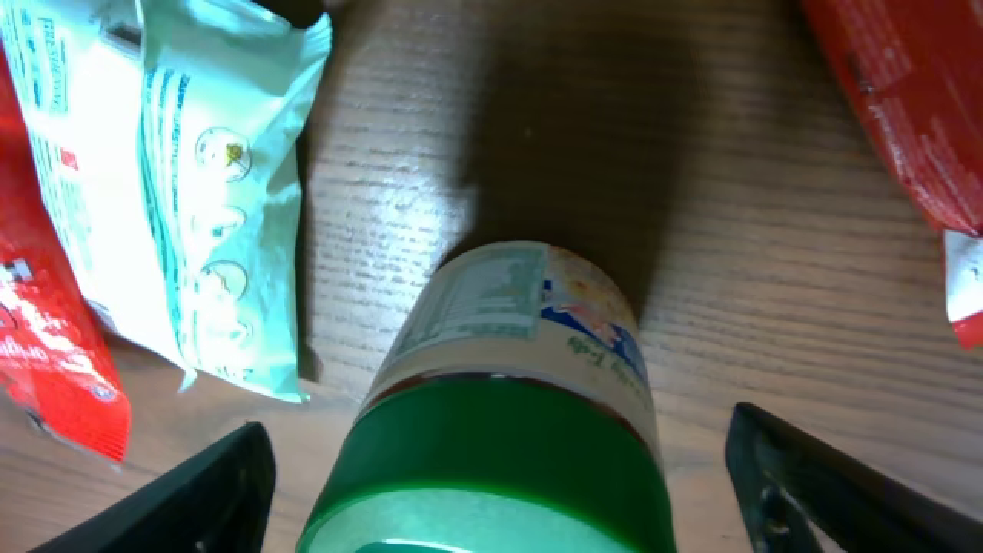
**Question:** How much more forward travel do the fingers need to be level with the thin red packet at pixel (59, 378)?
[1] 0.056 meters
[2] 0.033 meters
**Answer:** [1] 0.056 meters

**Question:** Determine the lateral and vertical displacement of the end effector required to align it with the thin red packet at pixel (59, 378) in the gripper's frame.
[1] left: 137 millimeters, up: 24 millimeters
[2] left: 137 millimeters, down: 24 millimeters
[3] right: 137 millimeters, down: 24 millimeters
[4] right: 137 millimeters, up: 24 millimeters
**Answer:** [2] left: 137 millimeters, down: 24 millimeters

